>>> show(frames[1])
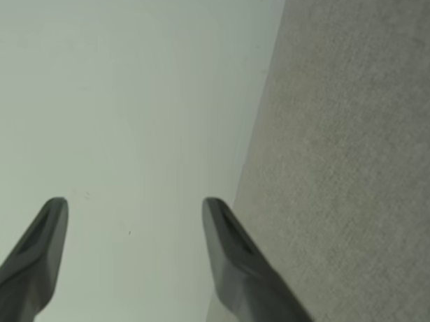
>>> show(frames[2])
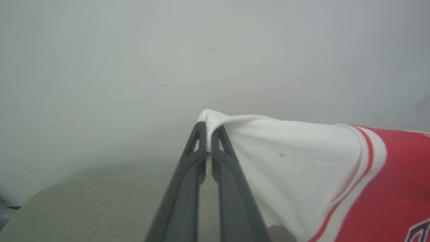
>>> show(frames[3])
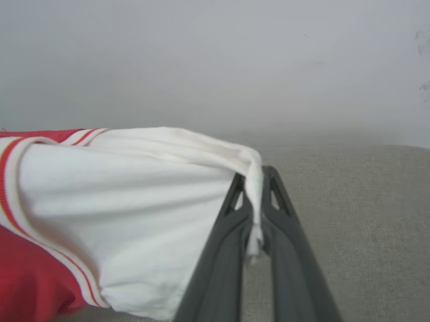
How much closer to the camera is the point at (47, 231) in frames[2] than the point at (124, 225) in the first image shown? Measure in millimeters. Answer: 429
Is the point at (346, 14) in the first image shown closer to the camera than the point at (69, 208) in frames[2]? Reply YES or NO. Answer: YES.
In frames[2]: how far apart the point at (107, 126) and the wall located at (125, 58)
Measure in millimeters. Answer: 203
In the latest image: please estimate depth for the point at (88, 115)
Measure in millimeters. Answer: 590
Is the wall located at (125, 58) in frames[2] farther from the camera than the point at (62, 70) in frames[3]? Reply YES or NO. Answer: NO.
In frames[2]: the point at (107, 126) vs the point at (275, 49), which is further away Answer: point at (107, 126)
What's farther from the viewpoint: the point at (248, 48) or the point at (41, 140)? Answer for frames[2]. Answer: point at (41, 140)
